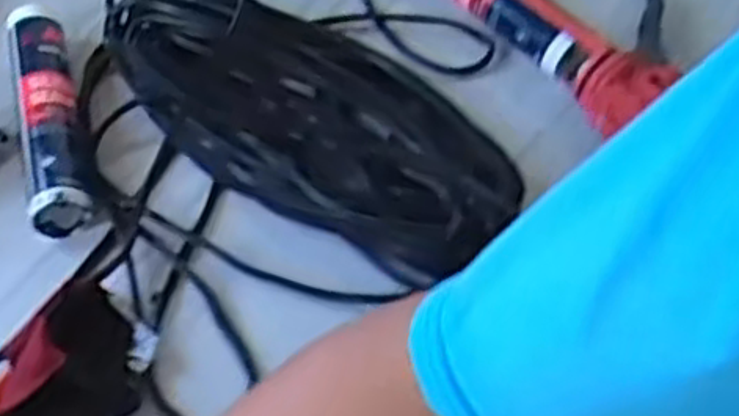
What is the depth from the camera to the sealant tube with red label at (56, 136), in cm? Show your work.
Opposite edges: (28, 6), (66, 237)
Real size across the view: about 19.2 cm
Apparent size = sqrt((66 - 28)^2 + (237 - 6)^2) = 234 px
Focal length: about 1010 px
Depth = focal length * real size / apparent size = 1010 * 19.2 / 234 = 82.9 cm
